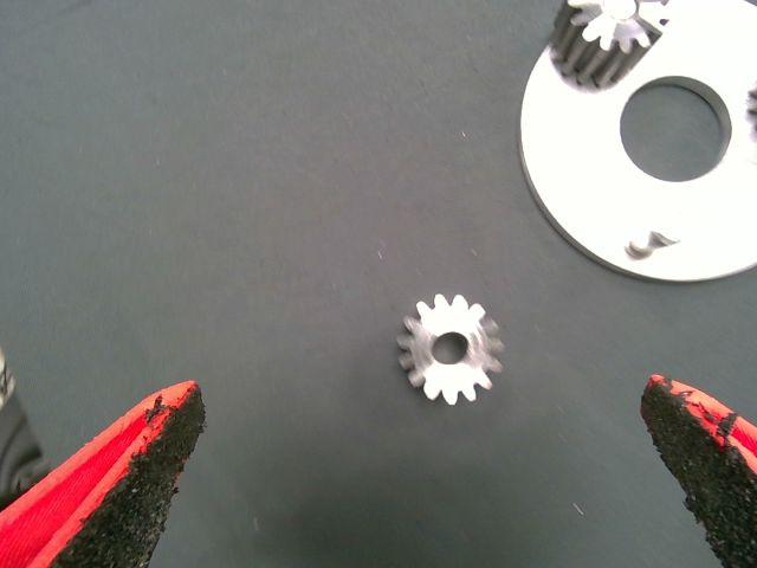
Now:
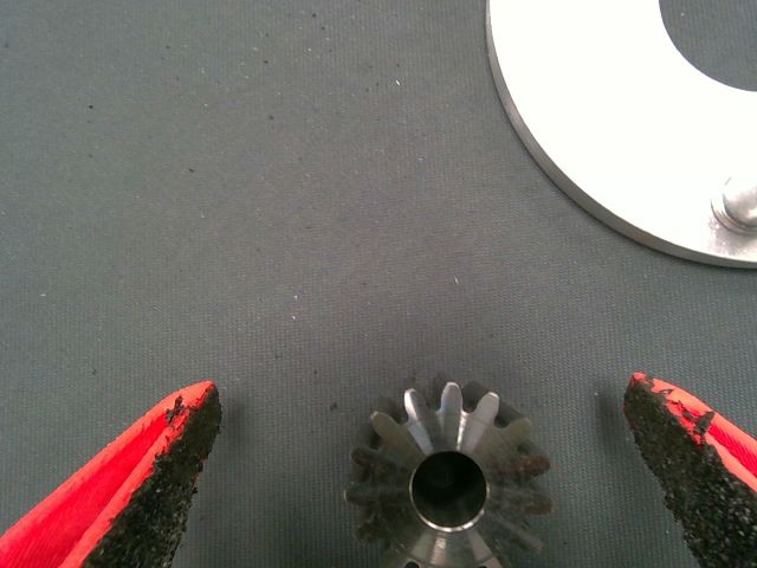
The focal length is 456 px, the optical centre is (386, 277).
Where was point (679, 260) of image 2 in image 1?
[601, 266]
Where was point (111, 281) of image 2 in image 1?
[284, 214]
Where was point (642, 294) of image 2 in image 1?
[576, 280]
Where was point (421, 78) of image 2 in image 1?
[477, 134]
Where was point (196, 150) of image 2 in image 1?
[343, 151]
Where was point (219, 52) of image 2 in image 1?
[364, 96]
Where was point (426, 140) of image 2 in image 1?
[473, 170]
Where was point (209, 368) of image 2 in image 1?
[330, 272]
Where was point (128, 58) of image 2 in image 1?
[312, 90]
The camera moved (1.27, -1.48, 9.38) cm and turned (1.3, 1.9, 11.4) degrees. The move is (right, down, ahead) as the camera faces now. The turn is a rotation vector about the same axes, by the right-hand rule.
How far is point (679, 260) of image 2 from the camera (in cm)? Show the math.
In image 1: (601, 266)
Lens distortion: small
Corrected for the turn = (601, 266) rotated by (-1.3, -1.9, -11.4) degrees = (577, 236)
Shift in x = 577 - 679 = -102 px
Pixels from centre = 577 - 386 = 191 px
Depth = (focal length * move right - pixels from centre * move ahead) / shift = (456 * 1.27 - 191 * 9.38) / (-102) = (579.12 - 1791.58) / (-102) = -1212.46 / (-102) = 11.9 cm
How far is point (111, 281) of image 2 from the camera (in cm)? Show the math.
In image 1: (284, 214)
Lens distortion: small
Corrected for the turn = (284, 214) rotated by (-1.3, -1.9, -11.4) degrees = (259, 247)
Shift in x = 259 - 111 = 148 px
Pixels from centre = 259 - 386 = -127 px
Depth = (focal length * move right - pixels from centre * move ahead) / shift = (456 * 1.27 - (-127) * 9.38) / 148 = (579.12 - (-1191.26)) / 148 = 1770.38 / 148 = 12.0 cm
